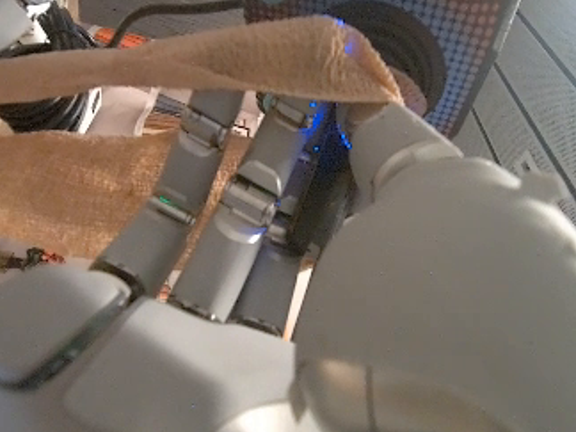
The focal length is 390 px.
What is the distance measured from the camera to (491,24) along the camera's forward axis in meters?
0.116

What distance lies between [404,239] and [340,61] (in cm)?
5.3

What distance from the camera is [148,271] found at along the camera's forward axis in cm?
9.9

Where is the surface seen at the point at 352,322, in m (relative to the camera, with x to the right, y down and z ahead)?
(0.010, 0.016, 0.061)

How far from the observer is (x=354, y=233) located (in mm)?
70

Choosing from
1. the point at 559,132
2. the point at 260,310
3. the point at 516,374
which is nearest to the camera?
the point at 516,374

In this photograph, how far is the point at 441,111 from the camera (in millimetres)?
136

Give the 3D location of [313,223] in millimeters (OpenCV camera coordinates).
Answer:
(8, 2, 127)

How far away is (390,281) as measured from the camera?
2.43 inches

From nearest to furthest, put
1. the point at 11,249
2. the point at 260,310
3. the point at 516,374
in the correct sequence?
1. the point at 516,374
2. the point at 260,310
3. the point at 11,249

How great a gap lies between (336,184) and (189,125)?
0.049 metres

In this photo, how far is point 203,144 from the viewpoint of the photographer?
115 millimetres

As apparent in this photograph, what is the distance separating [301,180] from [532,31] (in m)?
2.423

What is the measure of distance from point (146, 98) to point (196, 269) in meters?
1.084

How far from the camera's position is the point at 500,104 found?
2.050 meters

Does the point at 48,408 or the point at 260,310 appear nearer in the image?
the point at 48,408

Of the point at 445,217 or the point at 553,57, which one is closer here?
the point at 445,217

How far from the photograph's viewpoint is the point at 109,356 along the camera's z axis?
0.061 m

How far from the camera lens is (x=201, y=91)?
0.374 feet

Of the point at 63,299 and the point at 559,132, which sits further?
the point at 559,132

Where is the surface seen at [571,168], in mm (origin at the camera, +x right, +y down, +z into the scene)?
(1131, -174, 1582)

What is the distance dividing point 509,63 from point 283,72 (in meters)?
2.427

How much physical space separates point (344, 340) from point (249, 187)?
5.8 cm
